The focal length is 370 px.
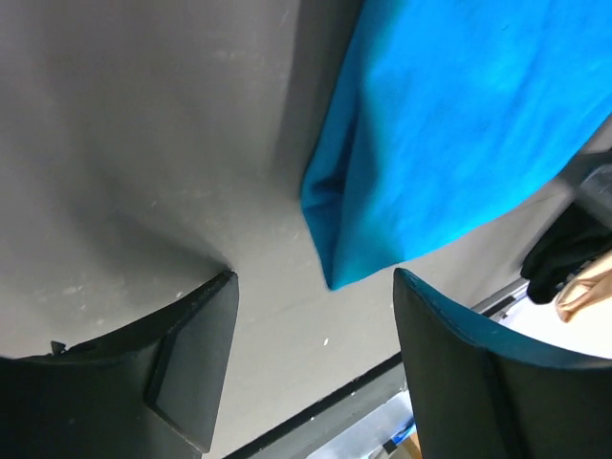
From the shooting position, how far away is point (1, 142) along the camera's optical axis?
0.077 m

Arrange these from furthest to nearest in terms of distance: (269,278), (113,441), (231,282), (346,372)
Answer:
(346,372), (269,278), (231,282), (113,441)

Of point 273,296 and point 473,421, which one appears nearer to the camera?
point 473,421

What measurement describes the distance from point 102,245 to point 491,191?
0.464 feet

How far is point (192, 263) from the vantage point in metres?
0.133

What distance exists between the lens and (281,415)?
31.2 centimetres

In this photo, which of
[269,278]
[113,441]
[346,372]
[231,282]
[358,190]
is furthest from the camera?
[346,372]

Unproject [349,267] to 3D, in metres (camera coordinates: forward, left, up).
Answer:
(0.129, -0.013, -0.013)

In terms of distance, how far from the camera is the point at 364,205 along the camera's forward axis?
0.113m

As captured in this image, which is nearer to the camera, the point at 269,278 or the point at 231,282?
the point at 231,282

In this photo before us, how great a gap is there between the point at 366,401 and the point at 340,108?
0.412 meters

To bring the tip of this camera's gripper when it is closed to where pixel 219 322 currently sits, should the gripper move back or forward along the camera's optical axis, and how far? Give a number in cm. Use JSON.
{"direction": "back", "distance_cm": 2.8}

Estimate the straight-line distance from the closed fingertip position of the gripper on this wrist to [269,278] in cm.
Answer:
2.7

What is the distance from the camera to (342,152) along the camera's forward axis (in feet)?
0.416

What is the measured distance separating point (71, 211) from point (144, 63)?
4.3 centimetres

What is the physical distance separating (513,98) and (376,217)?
0.233 feet

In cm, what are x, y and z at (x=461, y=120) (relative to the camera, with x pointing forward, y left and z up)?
(12.5, -5.1, 3.7)

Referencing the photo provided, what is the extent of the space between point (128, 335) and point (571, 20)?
0.168 m

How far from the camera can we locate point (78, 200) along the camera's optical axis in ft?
0.311

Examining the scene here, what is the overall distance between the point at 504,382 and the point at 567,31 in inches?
5.20

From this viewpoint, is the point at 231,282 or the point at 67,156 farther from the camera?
the point at 231,282

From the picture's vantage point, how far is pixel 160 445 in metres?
0.079

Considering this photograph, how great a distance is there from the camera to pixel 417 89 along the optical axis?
4.22 inches

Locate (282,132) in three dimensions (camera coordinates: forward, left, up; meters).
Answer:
(0.118, 0.009, 0.031)

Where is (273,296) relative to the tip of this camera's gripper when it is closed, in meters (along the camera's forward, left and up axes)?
(0.031, 0.019, -0.013)

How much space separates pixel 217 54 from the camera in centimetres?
9.1

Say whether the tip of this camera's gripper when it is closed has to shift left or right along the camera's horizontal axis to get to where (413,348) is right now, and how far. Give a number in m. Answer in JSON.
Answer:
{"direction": "right", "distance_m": 0.031}
